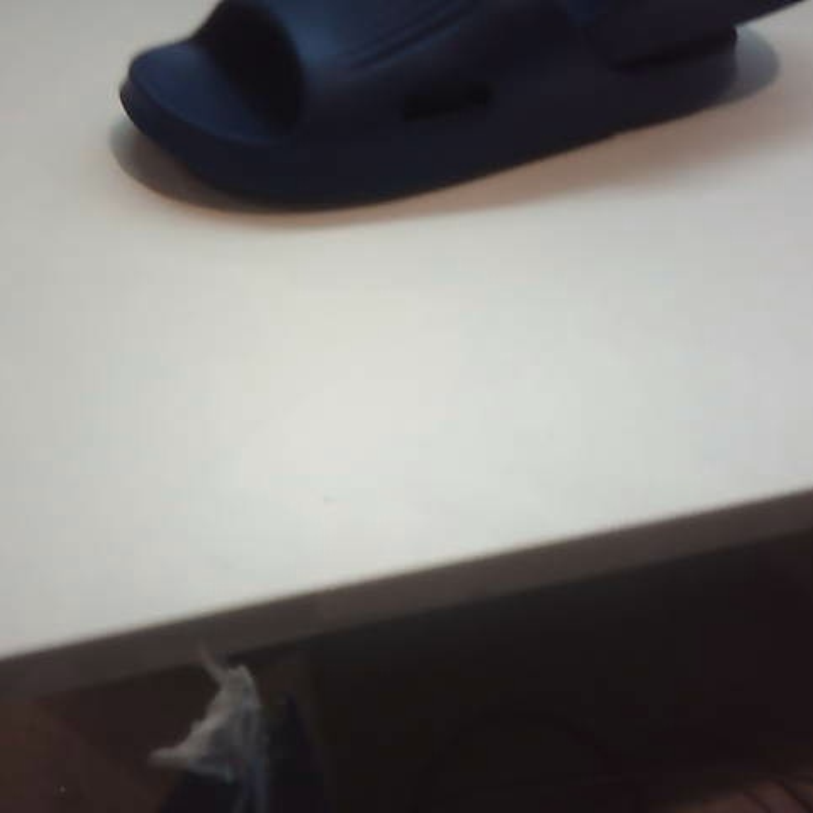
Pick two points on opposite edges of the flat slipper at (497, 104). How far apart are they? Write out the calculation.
Real size ≈ 26.0 cm
Opposite edges: (122, 104), (713, 104)
Size in the image = 713 - 122 = 591 px
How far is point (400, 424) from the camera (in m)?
0.218
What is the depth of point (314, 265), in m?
0.267
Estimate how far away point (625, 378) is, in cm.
23.2
